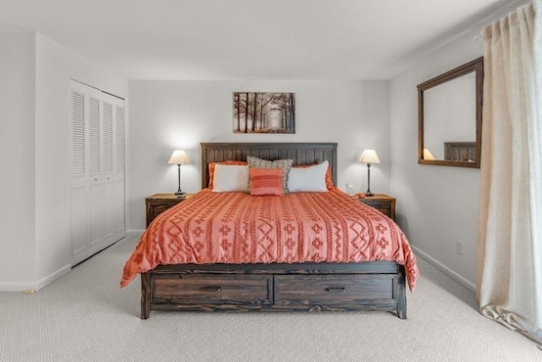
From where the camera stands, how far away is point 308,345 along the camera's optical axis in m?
2.07

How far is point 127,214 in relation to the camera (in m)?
4.80

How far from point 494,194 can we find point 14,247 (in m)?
4.07

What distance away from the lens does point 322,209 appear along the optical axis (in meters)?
2.82

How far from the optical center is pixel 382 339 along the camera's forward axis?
2.11 m

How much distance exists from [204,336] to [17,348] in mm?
1156

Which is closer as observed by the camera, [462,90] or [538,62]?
[538,62]

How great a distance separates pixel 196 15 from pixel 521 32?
7.64 ft

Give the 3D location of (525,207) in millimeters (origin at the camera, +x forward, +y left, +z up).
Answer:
(2103, -1729, -182)

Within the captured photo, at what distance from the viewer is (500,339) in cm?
207

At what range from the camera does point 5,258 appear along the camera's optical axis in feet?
9.77

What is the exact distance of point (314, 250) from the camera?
232cm

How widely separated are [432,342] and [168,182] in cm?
388

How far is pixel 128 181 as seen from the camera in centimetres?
477

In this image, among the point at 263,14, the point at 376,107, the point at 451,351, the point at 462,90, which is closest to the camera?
the point at 451,351

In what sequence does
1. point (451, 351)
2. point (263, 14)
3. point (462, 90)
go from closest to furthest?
point (451, 351) < point (263, 14) < point (462, 90)

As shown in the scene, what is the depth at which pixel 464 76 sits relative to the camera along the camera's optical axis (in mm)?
2915

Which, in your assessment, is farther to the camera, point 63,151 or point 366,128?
point 366,128

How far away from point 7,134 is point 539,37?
167 inches

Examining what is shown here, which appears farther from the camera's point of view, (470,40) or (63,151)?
(63,151)

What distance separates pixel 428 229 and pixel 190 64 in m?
3.40

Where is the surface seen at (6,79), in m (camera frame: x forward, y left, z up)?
(2.94, 2.37, 0.91)

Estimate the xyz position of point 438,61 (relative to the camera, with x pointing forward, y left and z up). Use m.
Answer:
(3.35, -1.80, 1.29)
